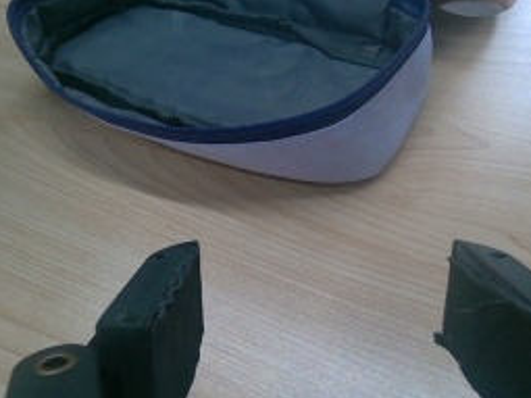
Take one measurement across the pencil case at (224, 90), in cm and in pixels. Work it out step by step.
Actual span ~ 18.0 cm
Endpoints: (53, 90), (425, 90)
Span in pixels = 425 - 53 = 372 px
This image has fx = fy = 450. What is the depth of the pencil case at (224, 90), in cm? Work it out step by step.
Distance from the camera = focal length * actual span / span in pixels = 450 * 18.0 / 372 = 21.8 cm
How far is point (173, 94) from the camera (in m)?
0.239
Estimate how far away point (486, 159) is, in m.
0.204
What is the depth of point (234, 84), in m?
0.241
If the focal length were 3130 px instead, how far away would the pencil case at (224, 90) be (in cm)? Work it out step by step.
Distance from the camera = focal length * actual span / span in pixels = 3130 * 18.0 / 372 = 151.5 cm
